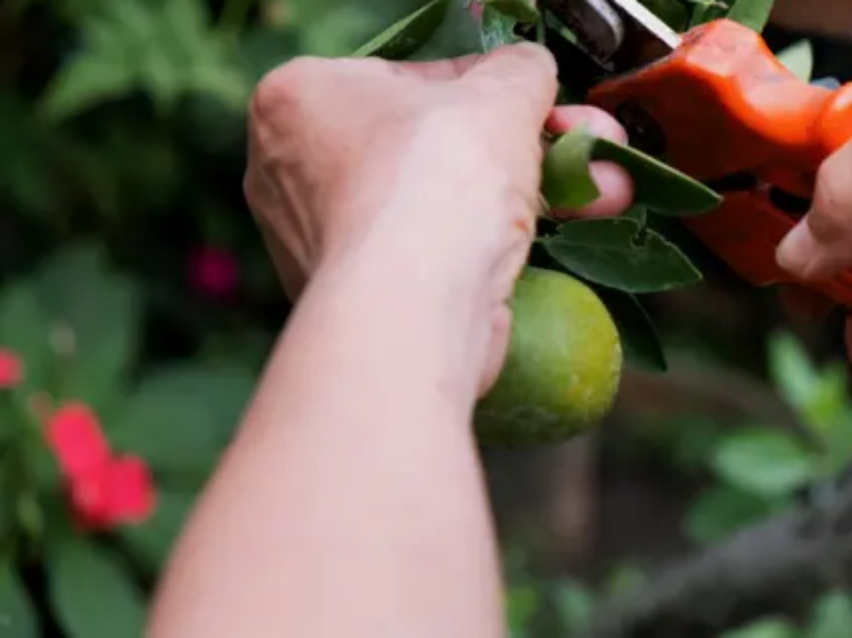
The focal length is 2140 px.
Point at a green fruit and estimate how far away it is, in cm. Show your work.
Pixel: (552, 365)
Edge pixels: (524, 445), (581, 282)
Size in the image = sqrt((581 - 524)^2 + (445 - 282)^2) = 173 px
True size ≈ 3.9 cm
Depth = focal length * true size / size in the image = 2140 * 3.9 / 173 = 48.2 cm
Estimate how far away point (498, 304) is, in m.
0.456
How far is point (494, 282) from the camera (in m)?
0.453
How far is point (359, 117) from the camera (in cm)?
47.0
